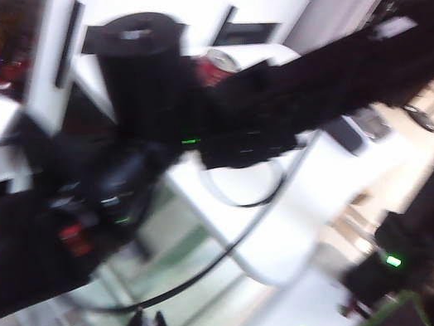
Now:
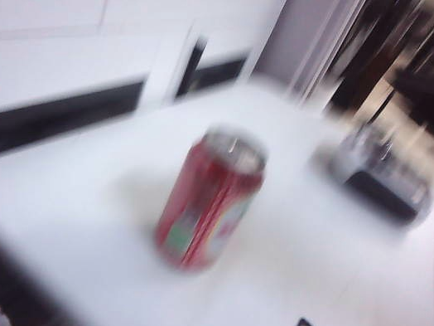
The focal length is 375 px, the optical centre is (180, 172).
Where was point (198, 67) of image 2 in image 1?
[231, 29]
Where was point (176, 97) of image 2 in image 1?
[211, 46]
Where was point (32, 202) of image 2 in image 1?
hidden
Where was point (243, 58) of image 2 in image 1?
[274, 30]
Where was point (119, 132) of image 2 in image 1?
hidden
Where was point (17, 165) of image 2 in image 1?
hidden
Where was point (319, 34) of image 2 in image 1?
[339, 21]
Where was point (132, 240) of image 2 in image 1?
hidden
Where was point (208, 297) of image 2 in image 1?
hidden
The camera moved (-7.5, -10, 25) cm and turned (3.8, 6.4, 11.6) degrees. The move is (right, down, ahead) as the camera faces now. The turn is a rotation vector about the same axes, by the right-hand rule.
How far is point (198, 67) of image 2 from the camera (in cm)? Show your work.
Same point in image 1: (231, 29)
Lens distortion: small
Corrected for the turn = (231, 29) rotated by (-3.8, -6.4, -11.6) degrees = (162, 54)
Shift in x = 162 - 198 = -36 px
Pixels from centre = 162 - 180 = -18 px
Depth = (focal length × move right - pixels from centre × move ahead) / shift = (375 × (-7.5) - (-18) × 25) / (-36) = (-2812.5 - (-450)) / (-36) = -2362.5 / (-36) = 65.6 cm
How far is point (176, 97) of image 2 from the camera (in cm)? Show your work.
Same point in image 1: (211, 46)
Lens distortion: small
Corrected for the turn = (211, 46) rotated by (-3.8, -6.4, -11.6) degrees = (146, 74)
Shift in x = 146 - 176 = -30 px
Pixels from centre = 146 - 180 = -34 px
Depth = (focal length × move right - pixels from centre × move ahead) / shift = (375 × (-7.5) - (-34) × 25) / (-30) = (-2812.5 - (-850)) / (-30) = -1962.5 / (-30) = 65.4 cm
